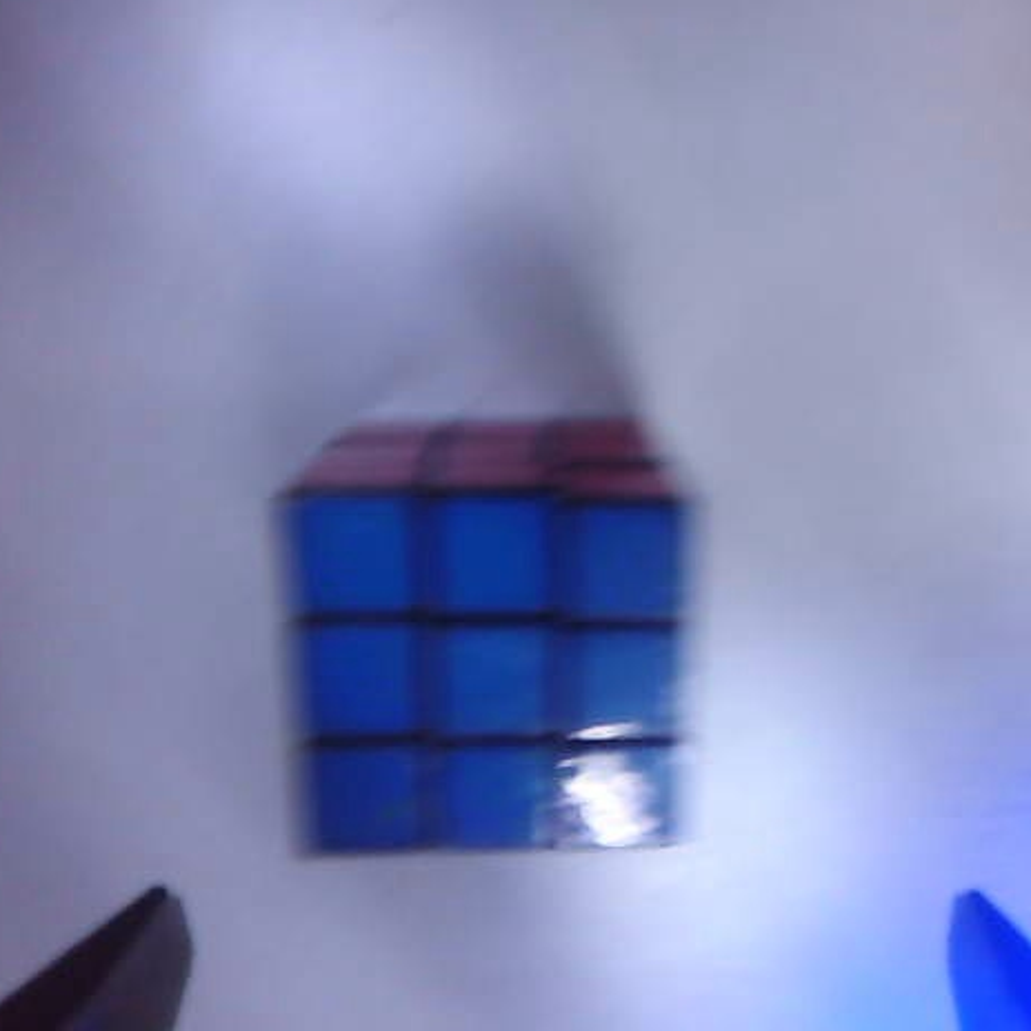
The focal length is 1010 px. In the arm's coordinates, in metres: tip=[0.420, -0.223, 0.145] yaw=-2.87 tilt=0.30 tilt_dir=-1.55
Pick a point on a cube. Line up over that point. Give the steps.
Cube: pixel (489, 643)
Where the gripper would land: (570, 670)
Error right in the picture: about -0.012 m
Error up in the picture: about 0.005 m
Picture right, in the arm's axes = (cos(yaw), sin(yaw)) = (cos(-2.87), sin(-2.87)) = (-0.963, -0.268)
Picture up, in the arm's axes = (-sin(yaw), cos(yaw)) = (0.268, -0.963)
Move = error right * picture right + error up * picture up = -0.012 * (-0.963, -0.268) + 0.005 * (0.268, -0.963) = (0.013, -0.002) m
Target = tip + move = (0.420, -0.223) + (0.013, -0.002) = (0.433, -0.225) m
Distance to move = sqrt(0.013^2 + (-0.002)^2) = 0.013 m
Already lined up (within 0.02 m)? 0.013 < 0.02, so yes
